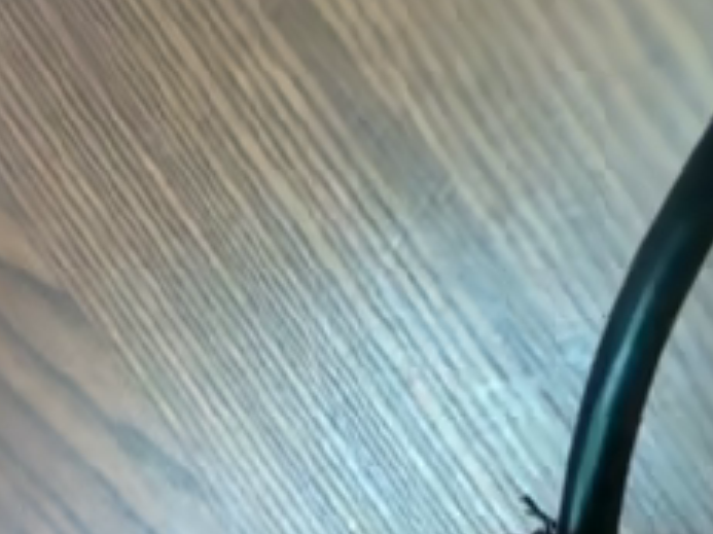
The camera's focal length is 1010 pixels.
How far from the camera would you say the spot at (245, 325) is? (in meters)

Looking through the camera, the spot at (245, 325) is about 0.20 m away.

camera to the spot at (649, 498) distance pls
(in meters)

The distance between the lens and the spot at (649, 498) is 0.16 m.

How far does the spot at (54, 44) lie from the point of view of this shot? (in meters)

From where the picture was taken, the spot at (54, 44) is about 0.21 m away.

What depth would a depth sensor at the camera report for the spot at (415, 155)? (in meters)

The spot at (415, 155) lies at roughly 0.17 m from the camera.

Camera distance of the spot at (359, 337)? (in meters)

In this image, the depth of the spot at (359, 337) is roughly 0.19 m.

